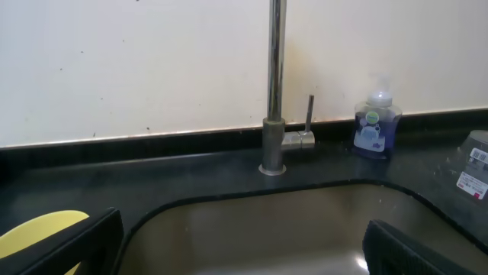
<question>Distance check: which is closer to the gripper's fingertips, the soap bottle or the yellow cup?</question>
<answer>yellow cup</answer>
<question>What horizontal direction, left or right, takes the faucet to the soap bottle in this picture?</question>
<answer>right</answer>
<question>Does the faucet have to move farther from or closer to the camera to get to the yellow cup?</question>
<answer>closer</answer>
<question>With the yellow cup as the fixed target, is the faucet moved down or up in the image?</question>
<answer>down</answer>
